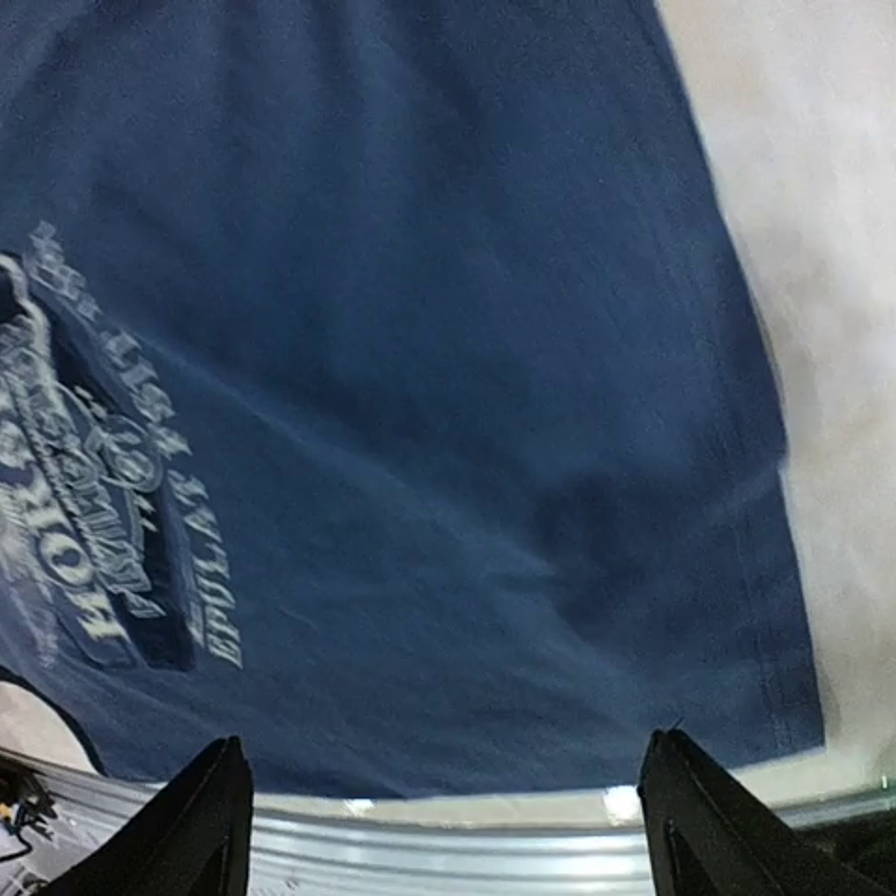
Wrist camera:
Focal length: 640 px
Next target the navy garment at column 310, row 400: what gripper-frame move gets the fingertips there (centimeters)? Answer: 5.1 cm left, 0.1 cm up, 16.8 cm forward
